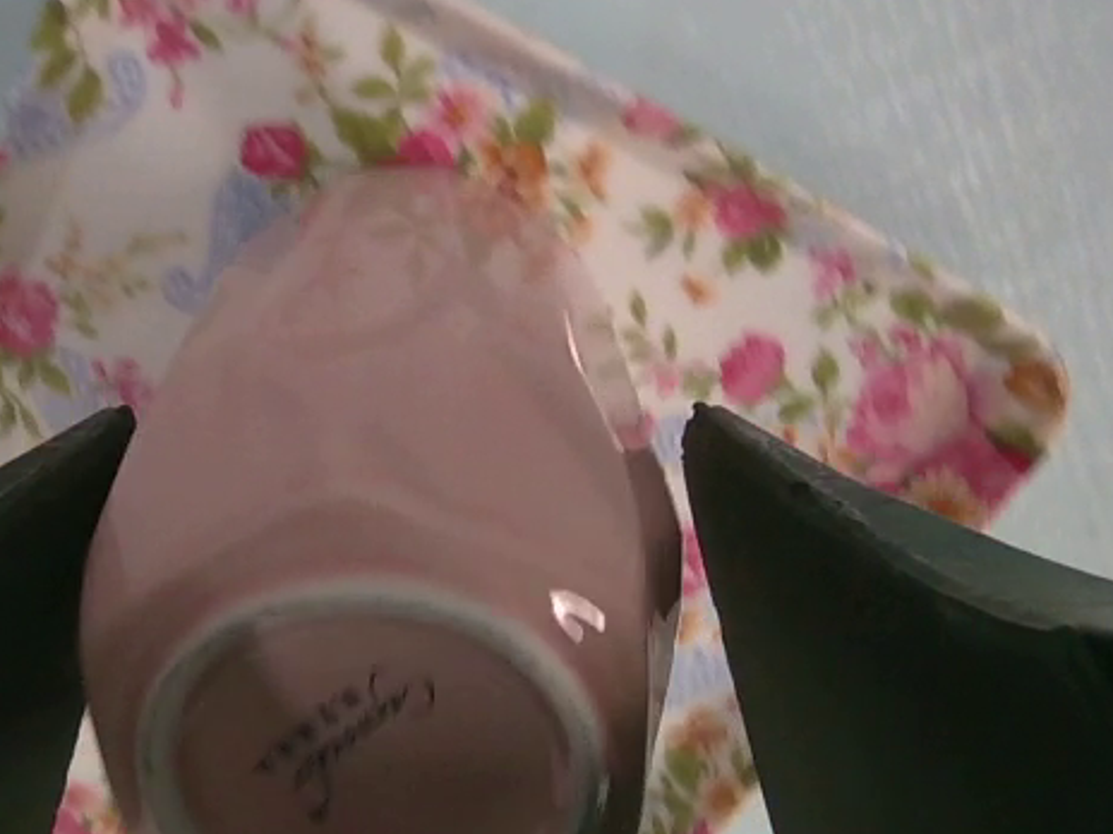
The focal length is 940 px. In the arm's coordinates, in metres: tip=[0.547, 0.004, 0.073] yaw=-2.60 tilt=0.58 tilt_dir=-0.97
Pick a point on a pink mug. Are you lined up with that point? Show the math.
Pink mug: pixel (384, 559)
Going straight down, the gripper lands at: (411, 427)
Error right in the picture ≈ 0.001 m
Error up in the picture ≈ 0.017 m, ignoring height (the point only appears below the landing spot because of the viewpoint)
Picture right, in the arm's axes = (cos(yaw), sin(yaw)) = (cos(-2.60), sin(-2.60)) = (-0.857, -0.516)
Picture up, in the arm's axes = (-sin(yaw), cos(yaw)) = (0.516, -0.857)
Move = error right * picture right + error up * picture up = 0.001 * (-0.857, -0.516) + 0.017 * (0.516, -0.857) = (0.008, -0.015) m
New position = tip + move = (0.547, 0.004) + (0.008, -0.015) = (0.555, -0.011) m
Distance to move = sqrt(0.008^2 + (-0.015)^2) = 0.017 m
Lined up (within 0.02 m)? 0.017 < 0.02, so yes
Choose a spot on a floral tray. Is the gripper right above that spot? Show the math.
Floral tray: pixel (231, 51)
Going straight down, the gripper lands at: (411, 427)
Error right in the picture ≈ -0.036 m
Error up in the picture ≈ 0.057 m
Picture right, in the arm's axes = (cos(yaw), sin(yaw)) = (cos(-2.60), sin(-2.60)) = (-0.857, -0.516)
Picture up, in the arm's axes = (-sin(yaw), cos(yaw)) = (0.516, -0.857)
Move = error right * picture right + error up * picture up = -0.036 * (-0.857, -0.516) + 0.057 * (0.516, -0.857) = (0.060, -0.030) m
New position = tip + move = (0.547, 0.004) + (0.060, -0.030) = (0.607, -0.026) m
Distance to move = sqrt(0.060^2 + (-0.030)^2) = 0.067 m
Lined up (within 0.02 m)? 0.067 >= 0.02, so no
